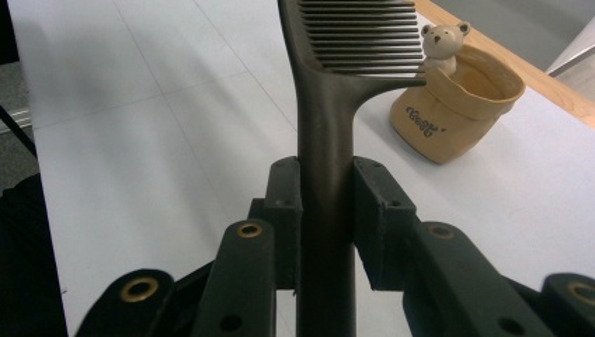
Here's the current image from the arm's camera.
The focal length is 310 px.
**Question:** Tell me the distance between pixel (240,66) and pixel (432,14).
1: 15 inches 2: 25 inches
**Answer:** 1

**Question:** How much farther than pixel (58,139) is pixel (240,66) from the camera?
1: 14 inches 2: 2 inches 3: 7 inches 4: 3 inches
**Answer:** 4

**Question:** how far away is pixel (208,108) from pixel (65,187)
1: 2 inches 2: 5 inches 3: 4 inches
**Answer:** 2

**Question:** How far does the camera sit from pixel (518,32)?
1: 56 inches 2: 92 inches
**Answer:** 1

